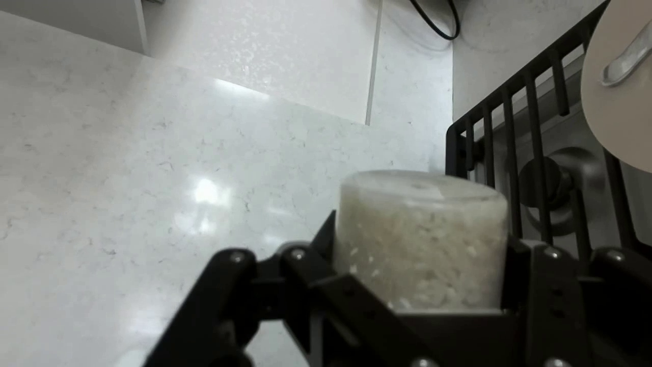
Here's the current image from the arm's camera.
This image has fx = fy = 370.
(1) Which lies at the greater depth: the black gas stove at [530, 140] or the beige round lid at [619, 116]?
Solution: The black gas stove.
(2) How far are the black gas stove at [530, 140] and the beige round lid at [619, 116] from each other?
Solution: 114 millimetres.
